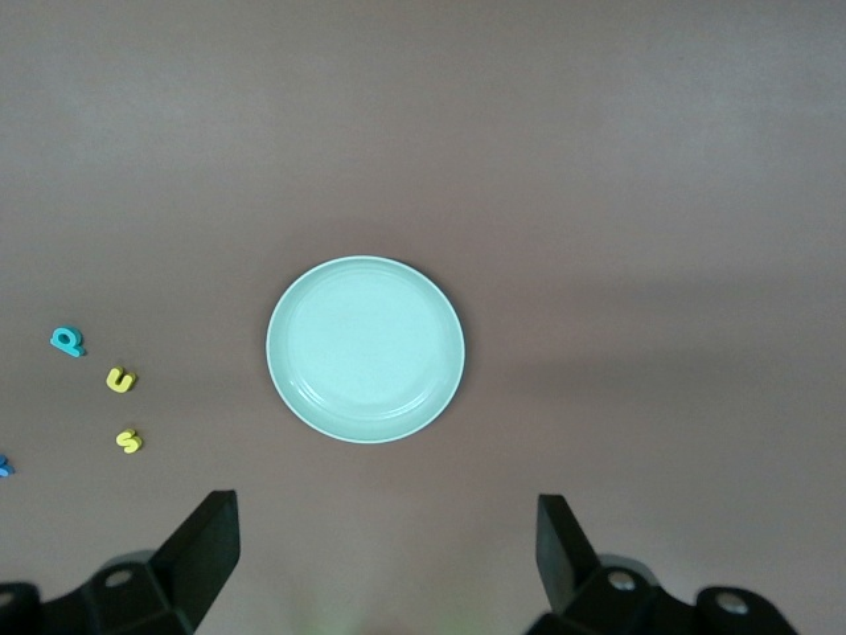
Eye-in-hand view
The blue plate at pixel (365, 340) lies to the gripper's left.
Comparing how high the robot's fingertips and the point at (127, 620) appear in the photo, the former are higher.
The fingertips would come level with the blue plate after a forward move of 0.369 m.
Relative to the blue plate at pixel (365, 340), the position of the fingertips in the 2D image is lower.
